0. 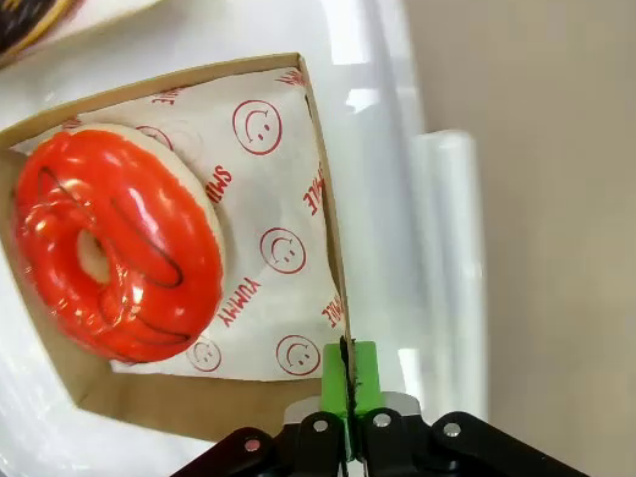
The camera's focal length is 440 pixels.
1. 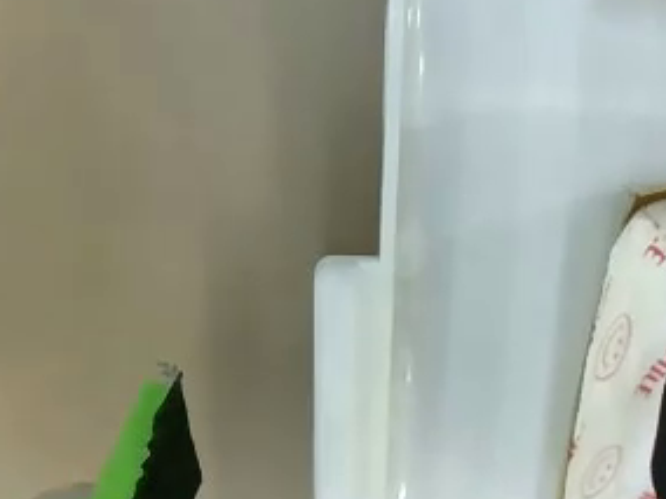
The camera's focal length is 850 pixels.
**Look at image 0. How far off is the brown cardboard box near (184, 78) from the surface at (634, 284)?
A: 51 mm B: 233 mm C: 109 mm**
B

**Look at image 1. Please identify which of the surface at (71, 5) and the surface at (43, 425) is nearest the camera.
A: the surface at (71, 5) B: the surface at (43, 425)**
A

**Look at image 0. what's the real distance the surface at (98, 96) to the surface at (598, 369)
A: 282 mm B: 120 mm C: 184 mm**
A

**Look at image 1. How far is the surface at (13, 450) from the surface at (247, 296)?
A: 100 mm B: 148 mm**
A

